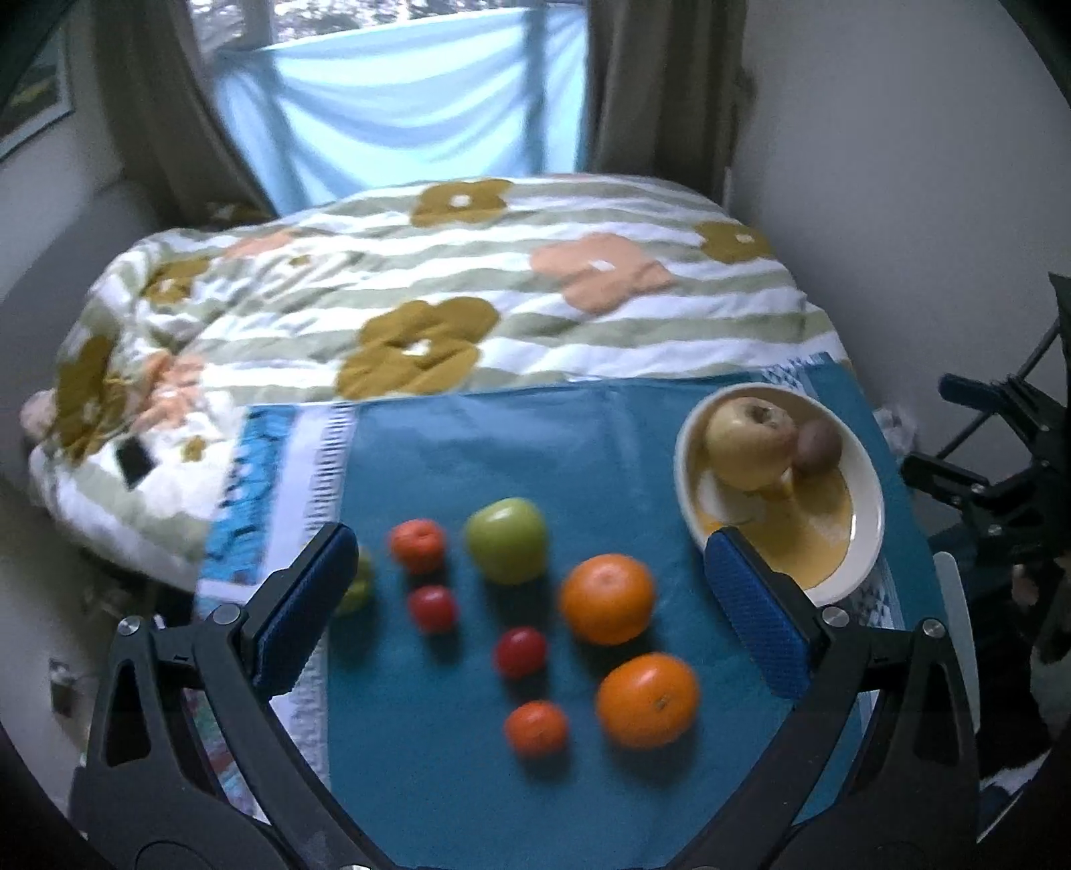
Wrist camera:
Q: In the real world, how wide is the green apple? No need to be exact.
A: 5 cm.
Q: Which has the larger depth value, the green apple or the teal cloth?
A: The teal cloth.
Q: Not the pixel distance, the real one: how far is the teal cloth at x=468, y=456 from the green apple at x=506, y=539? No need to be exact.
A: 11 cm.
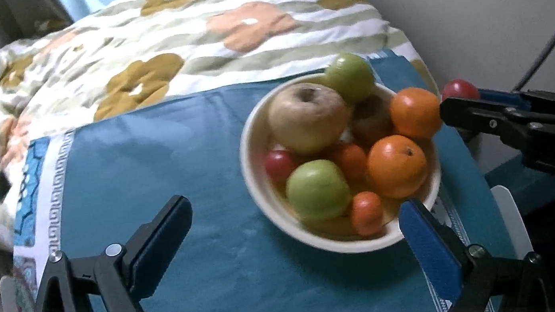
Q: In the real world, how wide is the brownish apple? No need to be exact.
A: 7 cm.
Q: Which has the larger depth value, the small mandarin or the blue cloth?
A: The blue cloth.
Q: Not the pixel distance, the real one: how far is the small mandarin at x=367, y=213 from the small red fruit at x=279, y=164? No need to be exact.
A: 8 cm.
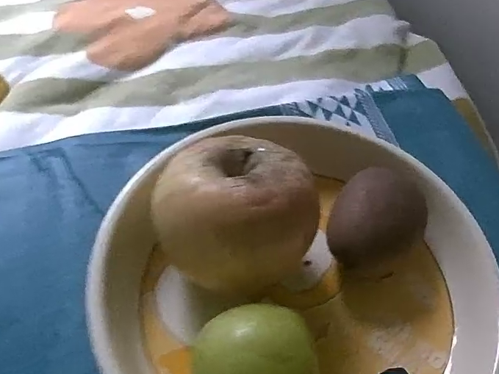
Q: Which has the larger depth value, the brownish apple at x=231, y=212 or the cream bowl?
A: The cream bowl.
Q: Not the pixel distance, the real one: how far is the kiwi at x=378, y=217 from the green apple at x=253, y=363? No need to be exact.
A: 10 cm.
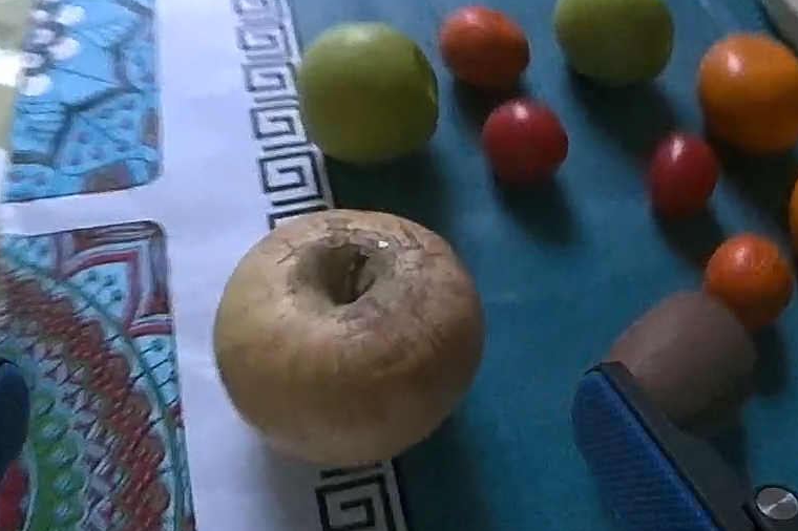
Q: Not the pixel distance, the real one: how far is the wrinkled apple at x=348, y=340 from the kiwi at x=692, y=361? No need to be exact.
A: 11 cm.
